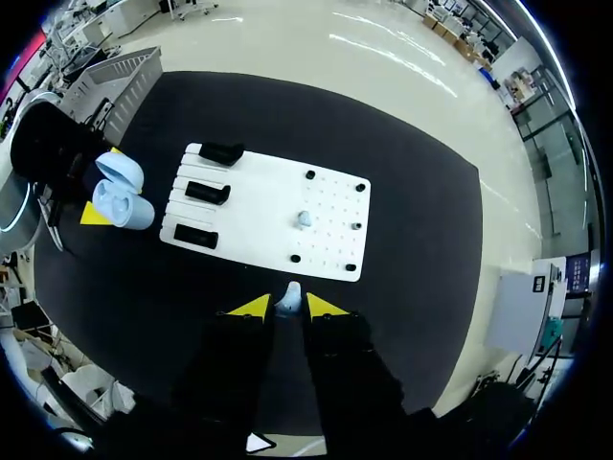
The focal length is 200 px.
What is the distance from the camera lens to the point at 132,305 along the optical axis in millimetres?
224

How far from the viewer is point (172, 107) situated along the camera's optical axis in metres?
0.28

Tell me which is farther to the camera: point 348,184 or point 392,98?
point 392,98

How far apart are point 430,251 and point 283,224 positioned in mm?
276

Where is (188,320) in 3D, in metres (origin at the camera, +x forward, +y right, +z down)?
(0.240, -0.155, 0.140)

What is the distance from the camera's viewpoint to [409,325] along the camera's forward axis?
0.29 m

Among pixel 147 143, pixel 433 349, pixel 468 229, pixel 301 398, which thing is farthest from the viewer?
pixel 468 229

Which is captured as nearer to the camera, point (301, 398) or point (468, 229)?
point (301, 398)

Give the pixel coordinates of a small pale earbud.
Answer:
[288, 297]

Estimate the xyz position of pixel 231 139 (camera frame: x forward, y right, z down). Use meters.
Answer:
(0.290, -0.101, -0.133)

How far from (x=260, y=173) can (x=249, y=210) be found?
5.5cm

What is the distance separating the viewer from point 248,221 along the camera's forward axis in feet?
0.88

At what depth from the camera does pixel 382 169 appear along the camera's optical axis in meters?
0.32

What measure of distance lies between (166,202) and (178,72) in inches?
12.38

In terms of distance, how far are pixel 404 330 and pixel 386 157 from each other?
0.31 m

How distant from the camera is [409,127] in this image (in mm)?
355

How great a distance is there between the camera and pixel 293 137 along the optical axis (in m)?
0.31

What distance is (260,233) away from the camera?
10.61 inches
